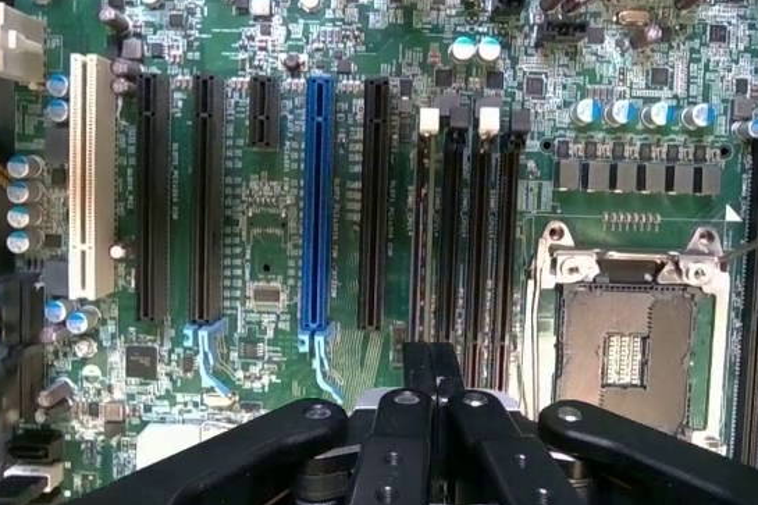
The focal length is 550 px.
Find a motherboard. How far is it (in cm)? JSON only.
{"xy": [308, 170], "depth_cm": 19.7}
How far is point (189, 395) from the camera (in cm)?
20.8
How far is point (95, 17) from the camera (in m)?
0.200
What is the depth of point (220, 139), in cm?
19.9
